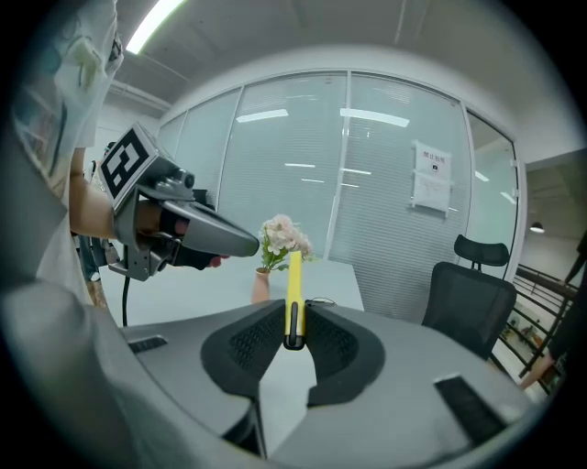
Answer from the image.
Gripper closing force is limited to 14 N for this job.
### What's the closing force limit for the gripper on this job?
14 N

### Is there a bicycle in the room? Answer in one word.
No

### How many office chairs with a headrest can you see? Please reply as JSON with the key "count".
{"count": 1}

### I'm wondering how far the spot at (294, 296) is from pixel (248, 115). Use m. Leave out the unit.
1.621

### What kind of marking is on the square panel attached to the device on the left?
A black and white square marker pattern

